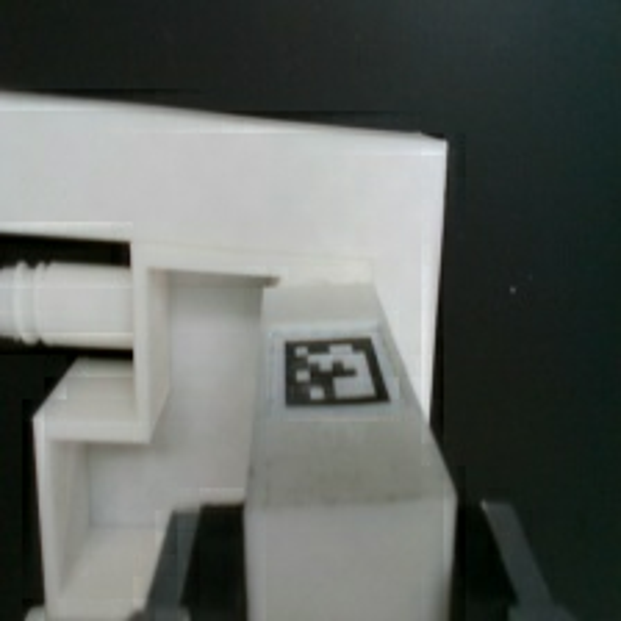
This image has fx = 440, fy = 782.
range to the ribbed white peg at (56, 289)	138 mm
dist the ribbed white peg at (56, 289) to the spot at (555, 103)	173 mm
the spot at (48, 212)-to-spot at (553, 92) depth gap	33 mm
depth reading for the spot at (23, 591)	172 mm
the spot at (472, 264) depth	164 mm
